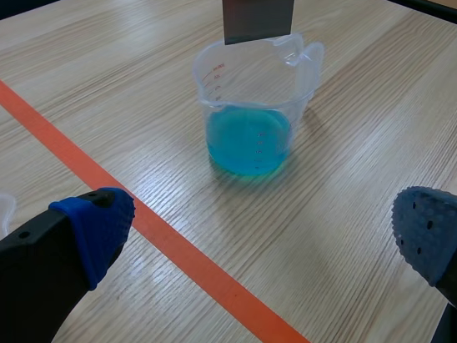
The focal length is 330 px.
### Before I do anything, I need to know how wide the blue liquid at x=247, y=138 is. Answer in centimeters. Tell me briefly.
6.9 cm wide.

### For the blue liquid at x=247, y=138 and the blue-liquid cup at x=258, y=85, whose distance to the camera is larger? Answer in a sentence.
The blue-liquid cup is the farther one.

